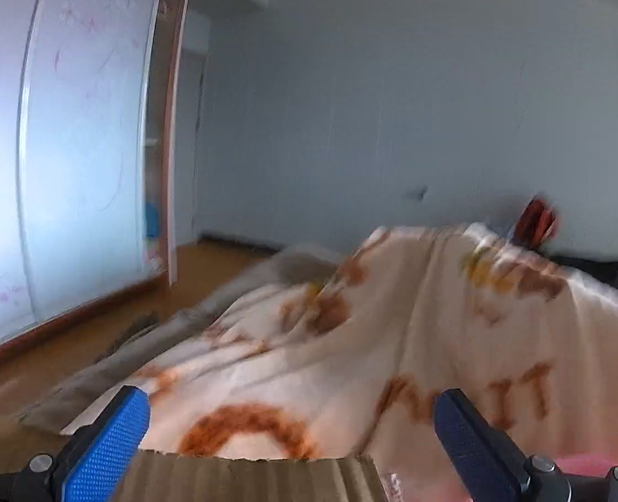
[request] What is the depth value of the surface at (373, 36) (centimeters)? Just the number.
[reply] 218.6
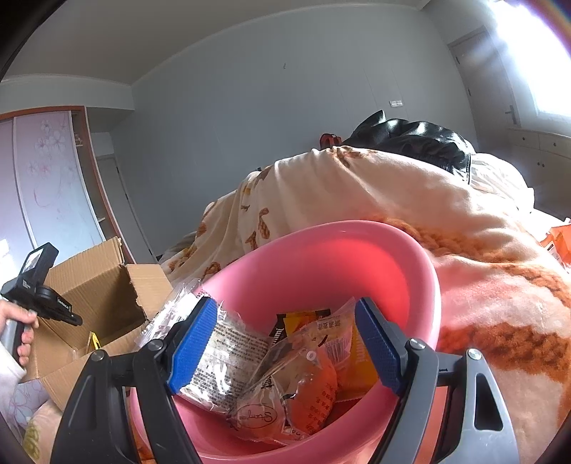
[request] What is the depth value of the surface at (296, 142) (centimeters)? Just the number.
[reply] 228.2
